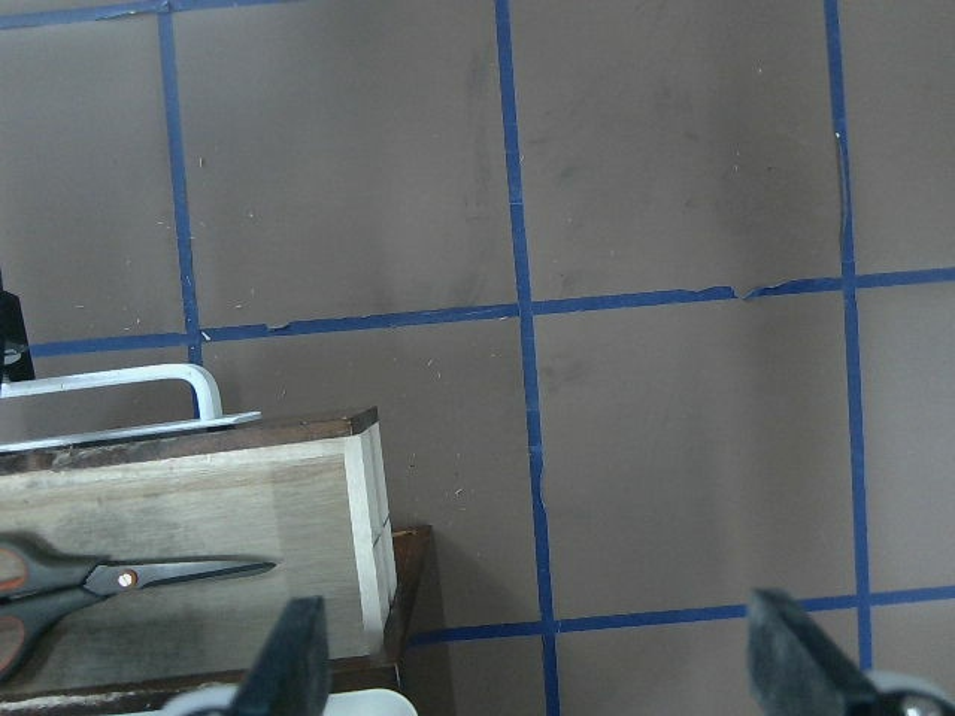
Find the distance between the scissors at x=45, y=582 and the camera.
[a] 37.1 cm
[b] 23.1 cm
a

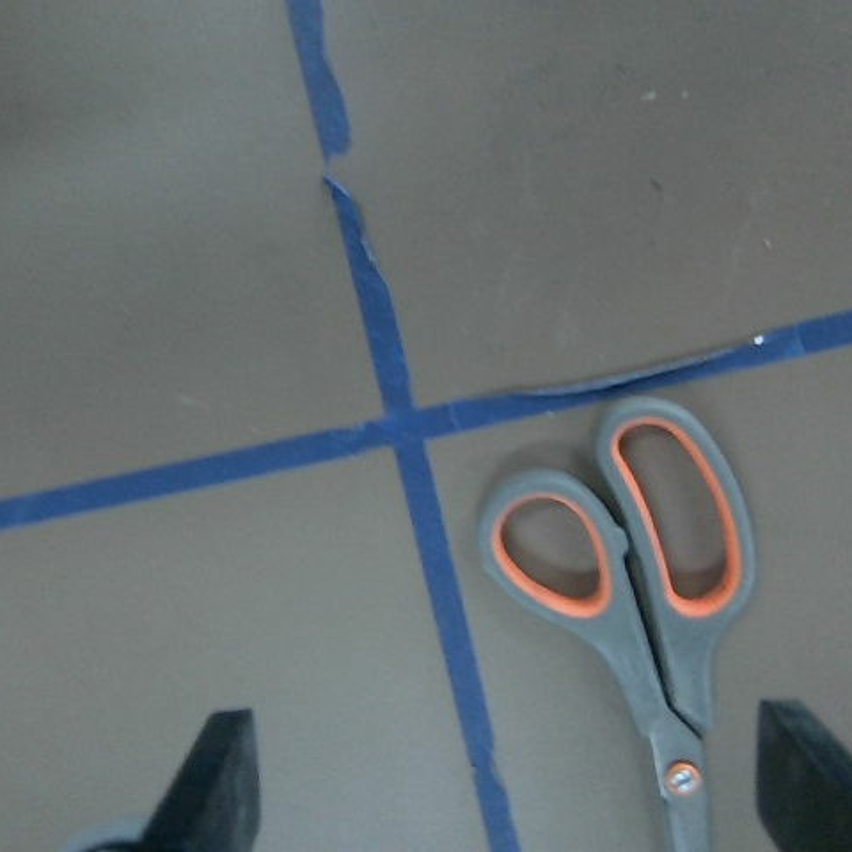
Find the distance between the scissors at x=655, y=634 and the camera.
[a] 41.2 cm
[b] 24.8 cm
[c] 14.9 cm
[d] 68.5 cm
b

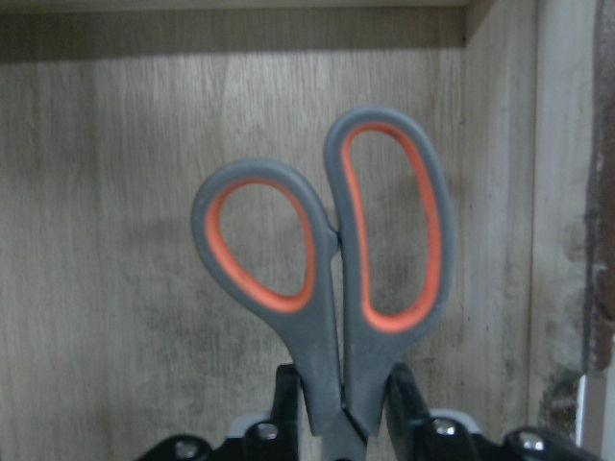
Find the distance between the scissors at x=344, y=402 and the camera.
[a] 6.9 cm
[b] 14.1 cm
b

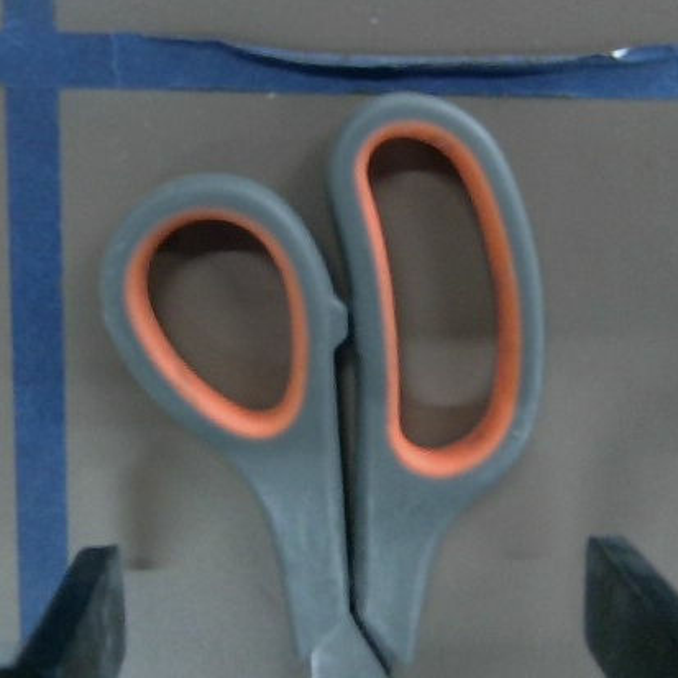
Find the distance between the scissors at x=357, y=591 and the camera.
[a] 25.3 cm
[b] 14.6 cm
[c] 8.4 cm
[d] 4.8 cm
b

